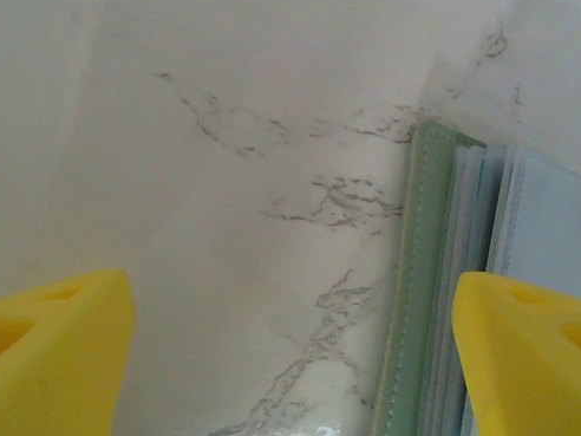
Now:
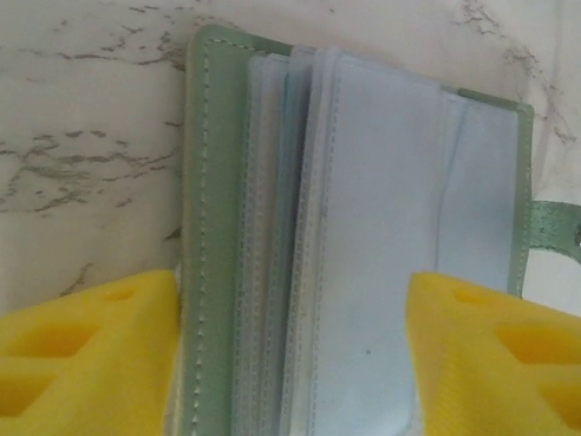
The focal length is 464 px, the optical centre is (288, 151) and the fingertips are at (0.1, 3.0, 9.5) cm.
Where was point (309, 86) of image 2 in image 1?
[502, 169]
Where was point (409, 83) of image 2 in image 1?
[574, 181]
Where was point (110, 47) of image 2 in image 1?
[381, 129]
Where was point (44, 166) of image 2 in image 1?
[338, 197]
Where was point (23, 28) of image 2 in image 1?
[340, 112]
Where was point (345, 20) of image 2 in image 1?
[530, 130]
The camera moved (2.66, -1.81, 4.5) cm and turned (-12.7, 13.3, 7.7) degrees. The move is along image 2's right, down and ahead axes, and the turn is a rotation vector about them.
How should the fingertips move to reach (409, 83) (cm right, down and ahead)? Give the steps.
Match in image 1: (574, 181)
Lens distortion: too large to triangulate
Estimated depth ≈ 11.7 cm
Right of the camera = (x - centre x) × depth / focal length = (409 - 288) × 11.7 / 464 = 3.1 cm
Down from the camera = (y - centre y) × depth / focal length = (83 - 151) × 11.7 / 464 = -1.7 cm
From the fingertips = (right, down, depth) - fingertips = (3.1, -1.7, 11.7) - (0.1, 3.0, 9.5) = (3.0, -4.7, 2.2) cm
Would the fingertips close on that exact spot? no
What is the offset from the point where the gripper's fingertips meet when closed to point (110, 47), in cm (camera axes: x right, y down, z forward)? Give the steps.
Match in image 1: (381, 129)
Lens distortion: small
Corrected for the turn = (381, 129) rotated by (12.7, -13.3, -7.7) degrees = (262, 19)
Parallax in x = 262 - 110 = 152 px
Pixels from centre = 262 - 288 = -26 px
Depth = (focal length × move right - pixels from centre × move ahead) / parallax = (464 × 2.66 - (-26) × 4.5) / 152 = (1234.24 - (-117)) / 152 = 1351.24 / 152 = 8.9 cm
Right of the camera = (x - centre x) × depth / focal length = (110 - 288) × 8.9 / 464 = -3.4 cm
Down from the camera = (y - centre y) × depth / focal length = (47 - 151) × 8.9 / 464 = -2.0 cm
From the fingertips = (right, down, depth) - fingertips = (-3.4, -2.0, 8.9) - (0.1, 3.0, 9.5) = (-3.5, -5.0, -0.6) cm
Would the fingertips close on that exact spot? no
